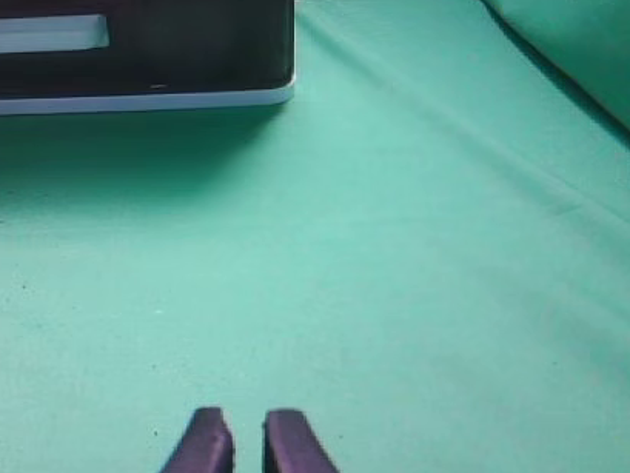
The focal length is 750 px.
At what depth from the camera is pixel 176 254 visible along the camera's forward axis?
360 millimetres

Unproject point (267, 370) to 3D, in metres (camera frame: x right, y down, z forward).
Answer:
(-0.019, 0.054, 0.301)

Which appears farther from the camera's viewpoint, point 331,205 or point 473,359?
point 331,205

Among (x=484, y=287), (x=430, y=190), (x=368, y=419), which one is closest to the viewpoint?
(x=368, y=419)

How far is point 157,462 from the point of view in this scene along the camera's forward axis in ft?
0.871

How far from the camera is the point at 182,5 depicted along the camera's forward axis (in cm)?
44.9

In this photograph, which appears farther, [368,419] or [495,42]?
[495,42]

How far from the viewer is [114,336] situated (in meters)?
0.316

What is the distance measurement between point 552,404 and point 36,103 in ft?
1.162

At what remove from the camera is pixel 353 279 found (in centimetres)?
34.6

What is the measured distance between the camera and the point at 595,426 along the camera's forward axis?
283mm

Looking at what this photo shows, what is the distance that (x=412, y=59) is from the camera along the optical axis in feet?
1.769

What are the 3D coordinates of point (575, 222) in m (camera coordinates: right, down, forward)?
(0.126, -0.007, 0.383)

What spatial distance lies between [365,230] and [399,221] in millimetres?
19

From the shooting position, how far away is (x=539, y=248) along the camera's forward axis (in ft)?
1.200

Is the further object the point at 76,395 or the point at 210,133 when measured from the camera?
the point at 210,133

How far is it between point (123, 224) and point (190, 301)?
7.2cm

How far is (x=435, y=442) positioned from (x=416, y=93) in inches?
10.94

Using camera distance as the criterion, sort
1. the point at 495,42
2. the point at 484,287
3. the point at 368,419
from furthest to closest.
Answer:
the point at 495,42 > the point at 484,287 > the point at 368,419

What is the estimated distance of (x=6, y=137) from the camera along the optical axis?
1.490 ft

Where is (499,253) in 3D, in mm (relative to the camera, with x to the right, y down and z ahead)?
(86, 8, 362)

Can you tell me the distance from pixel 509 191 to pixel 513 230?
34mm

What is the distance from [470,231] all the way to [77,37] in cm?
24.4
